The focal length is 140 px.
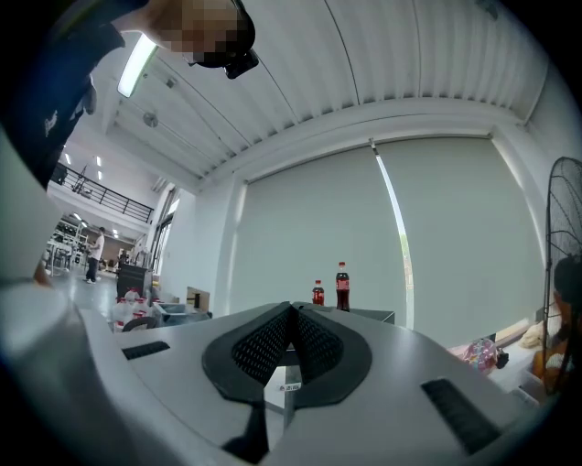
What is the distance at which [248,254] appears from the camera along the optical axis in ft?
4.979

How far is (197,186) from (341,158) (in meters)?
2.497

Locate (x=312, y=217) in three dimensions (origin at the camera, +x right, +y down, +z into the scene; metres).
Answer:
(0.203, -0.147, 1.291)

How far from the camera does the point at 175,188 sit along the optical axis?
5147 millimetres

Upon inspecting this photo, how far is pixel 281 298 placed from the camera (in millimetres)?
1178

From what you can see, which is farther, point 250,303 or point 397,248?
point 250,303

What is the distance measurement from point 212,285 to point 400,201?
79.08 inches

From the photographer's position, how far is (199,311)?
1.196 metres

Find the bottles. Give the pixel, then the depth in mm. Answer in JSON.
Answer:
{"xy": [342, 285], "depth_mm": 563}

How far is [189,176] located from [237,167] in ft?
3.636

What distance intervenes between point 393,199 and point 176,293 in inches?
122.46

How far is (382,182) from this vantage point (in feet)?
3.519

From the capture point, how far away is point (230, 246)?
159.9 cm

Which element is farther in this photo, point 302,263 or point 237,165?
point 237,165

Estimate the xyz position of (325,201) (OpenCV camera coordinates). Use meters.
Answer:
(0.327, -0.297, 1.279)

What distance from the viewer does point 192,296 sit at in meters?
1.352

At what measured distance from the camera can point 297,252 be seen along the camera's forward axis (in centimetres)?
124.8

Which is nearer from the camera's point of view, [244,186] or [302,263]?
[302,263]
